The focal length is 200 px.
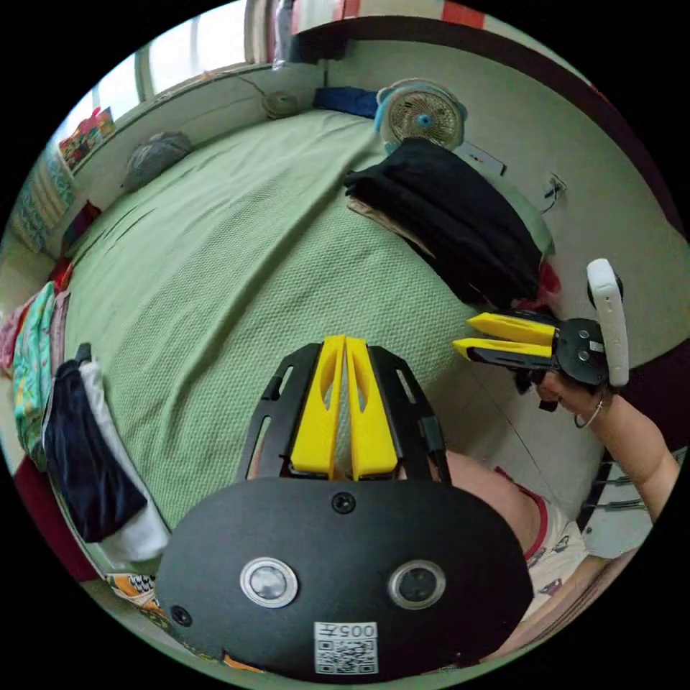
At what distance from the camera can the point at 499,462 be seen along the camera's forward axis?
0.708 metres

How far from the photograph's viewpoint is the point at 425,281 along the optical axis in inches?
12.09

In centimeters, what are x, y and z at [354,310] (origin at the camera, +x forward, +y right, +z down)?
(28.7, 1.0, -5.7)

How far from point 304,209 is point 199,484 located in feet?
1.654

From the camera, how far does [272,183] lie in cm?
37.1

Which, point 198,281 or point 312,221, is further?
point 312,221

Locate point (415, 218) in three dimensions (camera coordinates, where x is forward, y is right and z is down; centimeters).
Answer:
(27.0, 10.8, -20.9)

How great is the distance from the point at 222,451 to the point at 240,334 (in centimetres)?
16.9

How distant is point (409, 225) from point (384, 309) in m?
0.158

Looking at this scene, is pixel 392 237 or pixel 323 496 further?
pixel 392 237

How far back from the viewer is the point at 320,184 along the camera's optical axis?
14.28 inches

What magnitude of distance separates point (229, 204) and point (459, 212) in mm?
475

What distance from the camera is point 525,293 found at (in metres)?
0.219

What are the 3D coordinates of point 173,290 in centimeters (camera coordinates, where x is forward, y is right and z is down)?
(27.6, -31.8, -10.8)

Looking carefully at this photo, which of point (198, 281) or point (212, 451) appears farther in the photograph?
point (198, 281)

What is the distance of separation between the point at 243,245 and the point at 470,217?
15.26 inches

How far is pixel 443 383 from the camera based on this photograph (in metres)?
0.284

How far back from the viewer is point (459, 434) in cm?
74.3

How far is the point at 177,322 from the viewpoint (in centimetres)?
26.1

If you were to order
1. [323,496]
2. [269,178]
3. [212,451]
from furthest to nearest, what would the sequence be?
[269,178]
[212,451]
[323,496]

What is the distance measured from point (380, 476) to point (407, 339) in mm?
234

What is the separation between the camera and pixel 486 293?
0.882ft

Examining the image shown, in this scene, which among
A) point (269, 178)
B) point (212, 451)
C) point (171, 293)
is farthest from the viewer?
point (269, 178)
